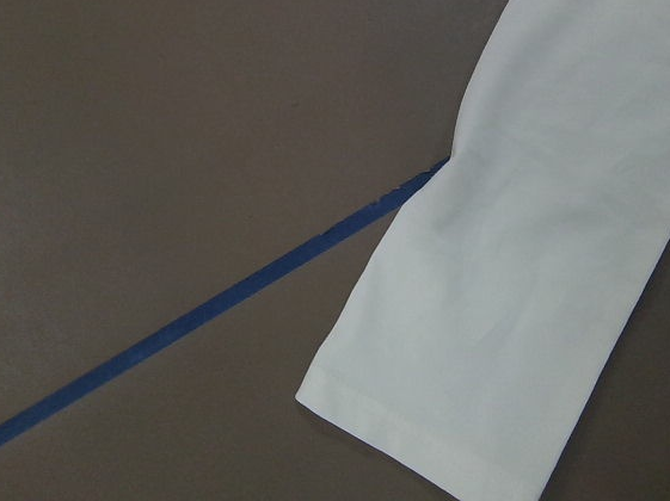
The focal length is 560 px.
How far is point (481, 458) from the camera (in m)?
0.25
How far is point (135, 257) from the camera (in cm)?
30.3
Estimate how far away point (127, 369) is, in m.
0.29
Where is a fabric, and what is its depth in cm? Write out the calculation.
Pixel: (461, 358)
Edge pixels: (455, 138), (664, 245)
Span in pixels = sqrt((664 - 455)**2 + (245 - 138)**2) = 235 px
Real span ~ 11.6 cm
Distance = focal length * real span / span in pixels = 560 * 11.6 / 235 = 27.6 cm
